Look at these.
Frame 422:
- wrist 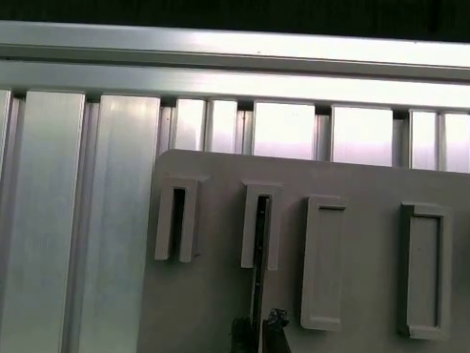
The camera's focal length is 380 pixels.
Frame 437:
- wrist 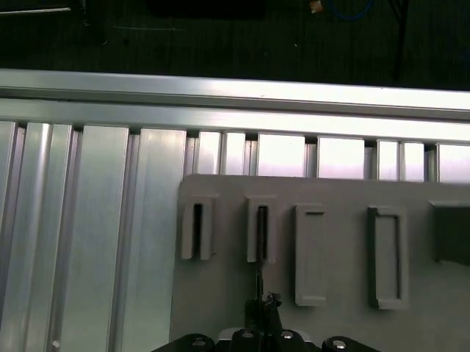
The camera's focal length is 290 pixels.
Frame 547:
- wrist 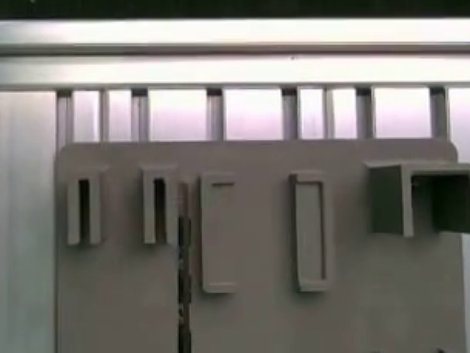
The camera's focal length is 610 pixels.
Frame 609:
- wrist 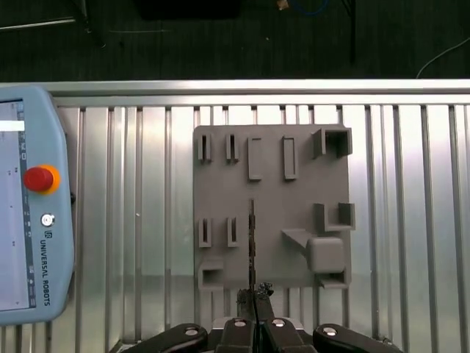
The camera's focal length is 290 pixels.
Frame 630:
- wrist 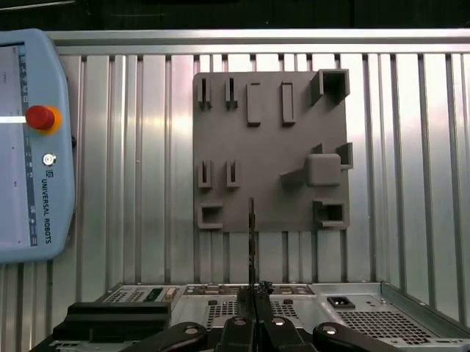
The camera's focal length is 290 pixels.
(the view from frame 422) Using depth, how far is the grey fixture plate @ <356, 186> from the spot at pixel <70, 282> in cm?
Just about 14.7 centimeters.

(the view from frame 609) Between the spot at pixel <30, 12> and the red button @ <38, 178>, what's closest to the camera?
The red button @ <38, 178> is closest.

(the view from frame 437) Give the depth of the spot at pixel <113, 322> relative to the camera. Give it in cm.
It's roughly 18.5 centimeters from the lens.

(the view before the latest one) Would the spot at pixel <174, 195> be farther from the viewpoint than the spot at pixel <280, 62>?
no

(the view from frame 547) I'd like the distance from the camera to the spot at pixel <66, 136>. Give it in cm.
Around 31.1 centimeters.

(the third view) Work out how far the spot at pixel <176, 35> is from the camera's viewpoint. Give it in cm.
Looks like 31.6 centimeters.

